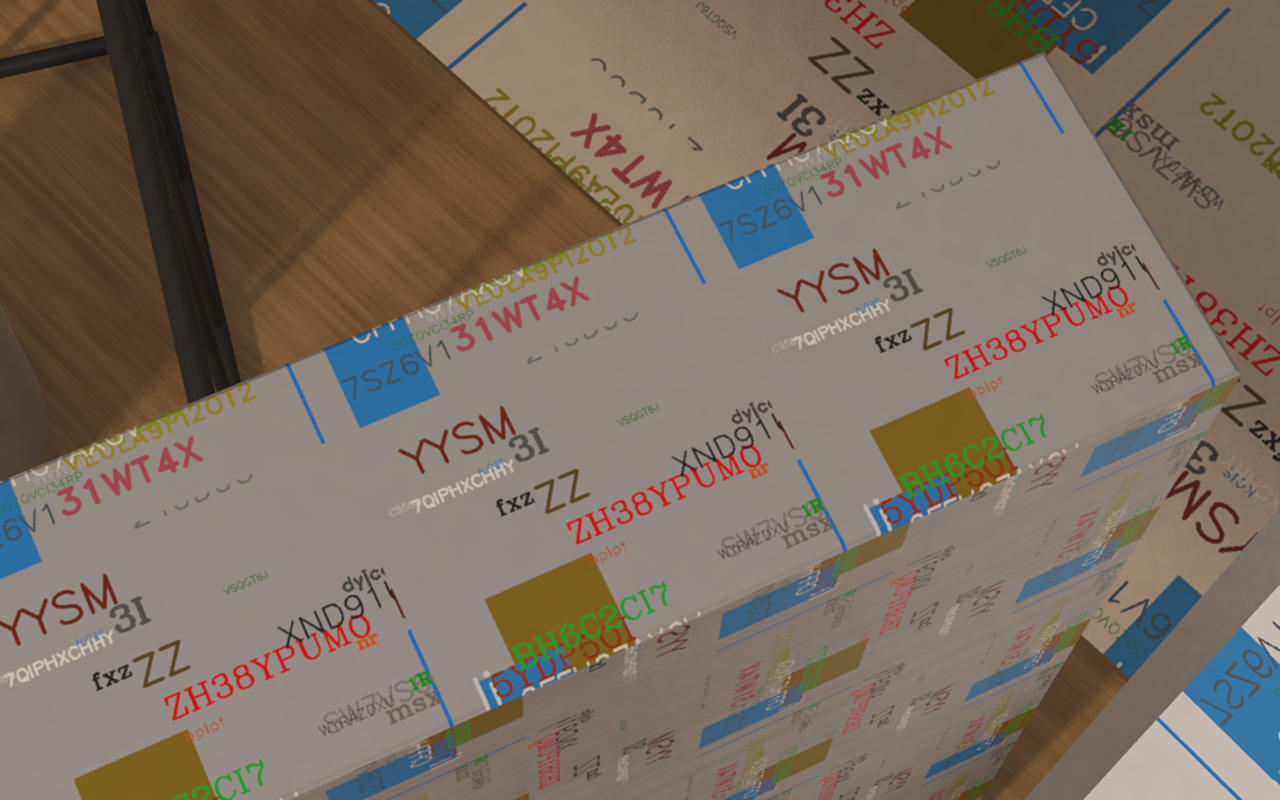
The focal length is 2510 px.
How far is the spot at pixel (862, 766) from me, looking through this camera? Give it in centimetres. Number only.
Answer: 47.6
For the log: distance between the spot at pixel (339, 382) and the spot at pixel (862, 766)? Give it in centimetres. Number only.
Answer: 17.1
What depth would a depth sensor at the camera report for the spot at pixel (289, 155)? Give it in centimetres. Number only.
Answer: 67.9
